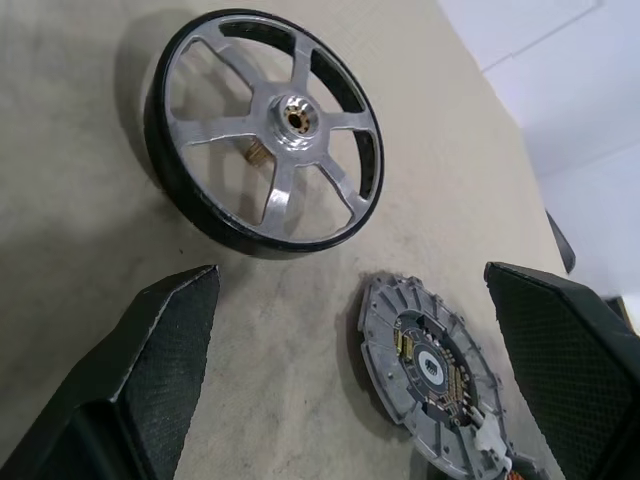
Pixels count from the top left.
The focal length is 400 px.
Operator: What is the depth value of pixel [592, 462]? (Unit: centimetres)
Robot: 6.4 cm
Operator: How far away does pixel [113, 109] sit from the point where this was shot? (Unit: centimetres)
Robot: 10.9 cm
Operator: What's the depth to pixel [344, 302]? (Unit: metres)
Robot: 0.161 m
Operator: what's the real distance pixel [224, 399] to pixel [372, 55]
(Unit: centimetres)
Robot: 24.5 cm
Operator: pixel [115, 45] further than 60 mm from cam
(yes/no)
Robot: Yes
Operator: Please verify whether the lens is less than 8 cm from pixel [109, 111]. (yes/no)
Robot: No
